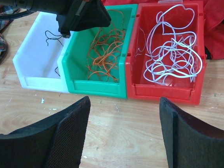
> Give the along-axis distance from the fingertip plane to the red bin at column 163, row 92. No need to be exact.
approx. 8 centimetres
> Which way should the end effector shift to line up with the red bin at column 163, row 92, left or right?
right
